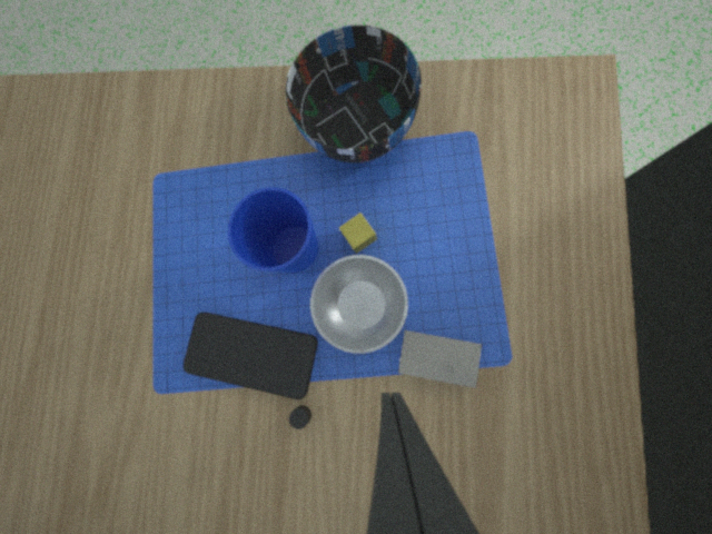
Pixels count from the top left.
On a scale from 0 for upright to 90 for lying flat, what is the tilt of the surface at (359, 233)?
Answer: Roughly 90°.
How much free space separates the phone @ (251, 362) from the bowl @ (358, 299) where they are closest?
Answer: Roughly 20 millimeters.
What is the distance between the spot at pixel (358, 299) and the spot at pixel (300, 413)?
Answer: Roughly 130 millimeters.
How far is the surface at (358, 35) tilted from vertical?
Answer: Roughly 3°.
